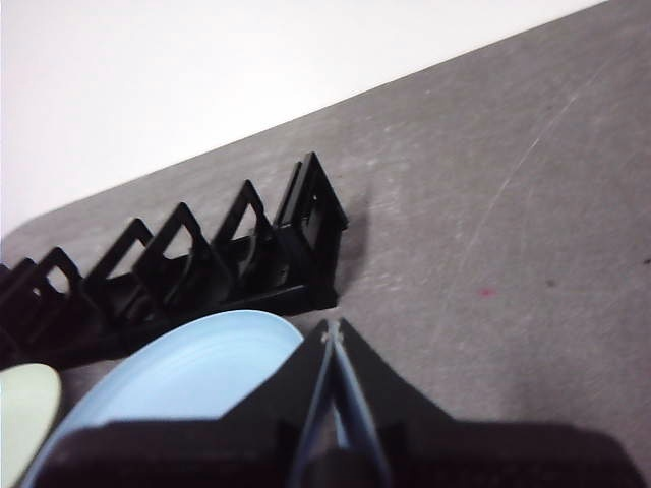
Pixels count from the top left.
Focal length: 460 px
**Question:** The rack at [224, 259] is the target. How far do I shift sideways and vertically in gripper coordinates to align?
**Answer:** 0.081 meters left, 0.063 meters down.

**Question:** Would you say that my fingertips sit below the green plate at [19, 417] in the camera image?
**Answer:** No.

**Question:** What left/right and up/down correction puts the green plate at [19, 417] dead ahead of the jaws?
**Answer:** 0.266 meters left, 0.207 meters down.

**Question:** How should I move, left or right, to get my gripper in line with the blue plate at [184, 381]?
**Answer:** Left.

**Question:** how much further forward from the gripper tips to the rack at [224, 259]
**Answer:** ~0.199 meters.

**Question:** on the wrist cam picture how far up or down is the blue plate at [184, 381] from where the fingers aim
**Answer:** 0.149 meters down.

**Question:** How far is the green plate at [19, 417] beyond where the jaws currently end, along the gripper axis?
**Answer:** ~0.194 meters.

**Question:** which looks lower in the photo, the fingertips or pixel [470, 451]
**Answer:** Pixel [470, 451].

